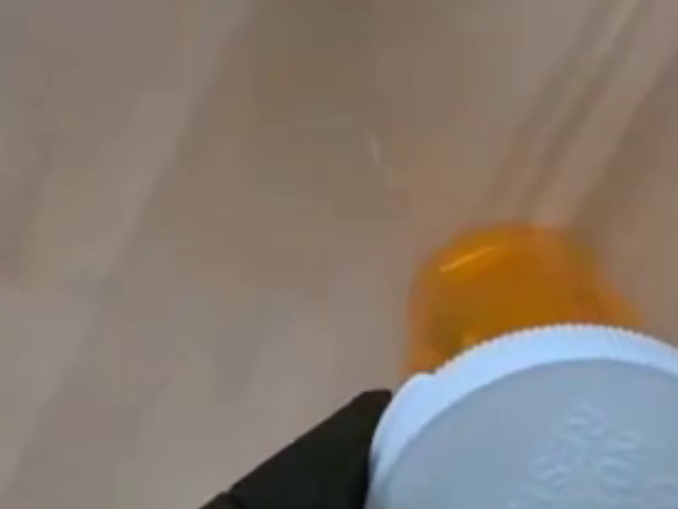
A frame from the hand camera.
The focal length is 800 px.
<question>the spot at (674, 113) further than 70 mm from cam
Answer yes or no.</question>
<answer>Yes.</answer>
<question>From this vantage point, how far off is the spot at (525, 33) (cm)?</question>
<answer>13 cm.</answer>
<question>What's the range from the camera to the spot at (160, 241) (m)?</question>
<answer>0.14 m.</answer>
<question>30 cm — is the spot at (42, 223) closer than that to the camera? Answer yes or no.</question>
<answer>Yes.</answer>
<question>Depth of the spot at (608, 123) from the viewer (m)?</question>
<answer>0.13 m.</answer>
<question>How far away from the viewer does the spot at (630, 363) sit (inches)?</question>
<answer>3 in.</answer>
